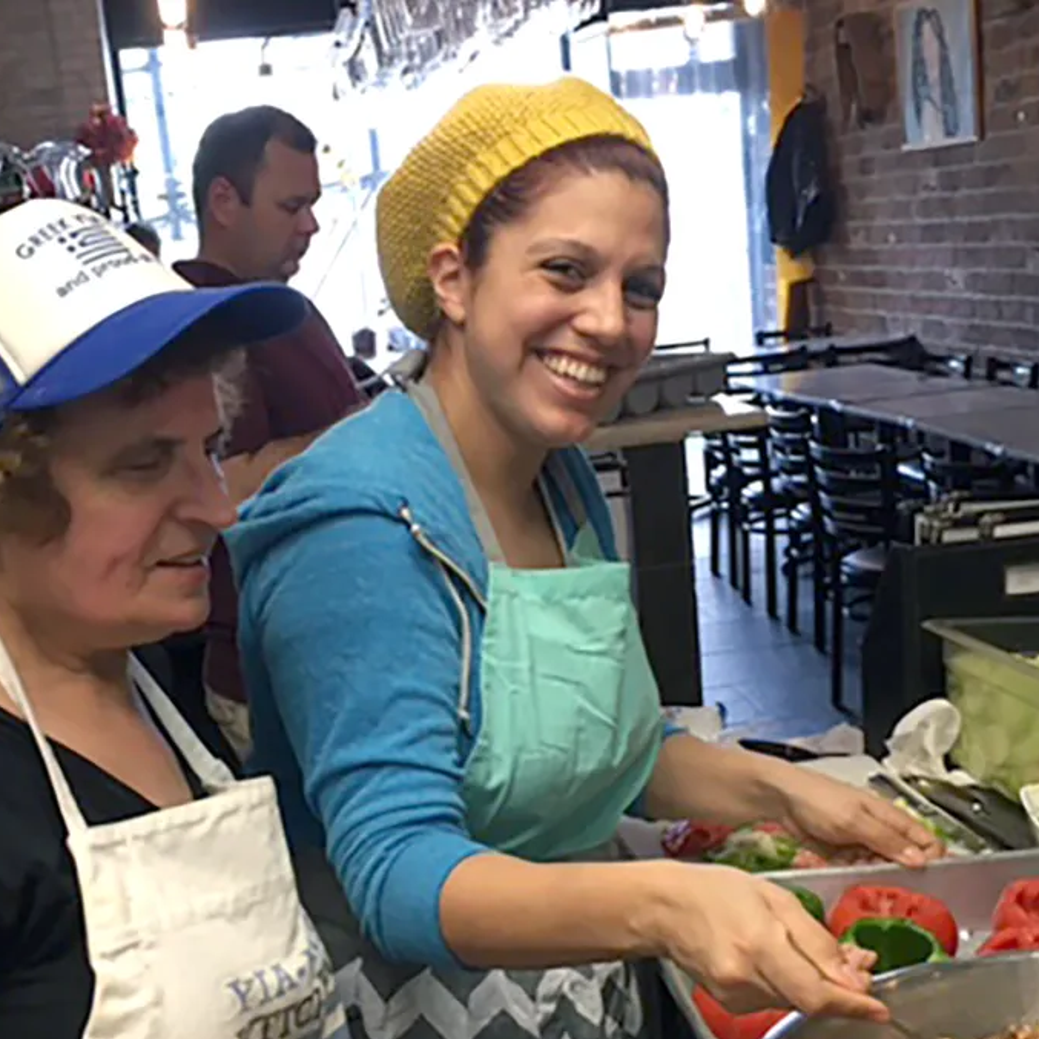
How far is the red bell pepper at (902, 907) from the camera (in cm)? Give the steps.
Opposite edges: (829, 910), (959, 933)
Actual size: about 14.3 cm
Size in the image = sqrt((959 - 829)^2 + (933 - 910)^2) = 132 px
Focal length: about 1590 px
Distance = focal length * actual size / size in the image = 1590 * 14.3 / 132 = 172.2 cm
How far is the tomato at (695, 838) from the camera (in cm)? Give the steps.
Opposite edges: (660, 841), (738, 827)
Actual size: about 10.2 cm
Size in the image = sqrt((738 - 660)^2 + (841 - 827)^2) = 79 px
Distance = focal length * actual size / size in the image = 1590 * 10.2 / 79 = 205.3 cm
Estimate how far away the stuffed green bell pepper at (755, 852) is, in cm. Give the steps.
Opposite edges: (709, 855), (800, 850)
Actual size: about 11.1 cm
Size in the image = sqrt((800 - 709)^2 + (855 - 850)^2) = 91 px
Distance = focal length * actual size / size in the image = 1590 * 11.1 / 91 = 193.9 cm
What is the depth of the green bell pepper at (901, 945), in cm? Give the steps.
Opposite edges: (842, 939), (946, 954)
Actual size: about 10.8 cm
Size in the image = sqrt((946 - 842)^2 + (954 - 939)^2) = 105 px
Distance = focal length * actual size / size in the image = 1590 * 10.8 / 105 = 163.5 cm
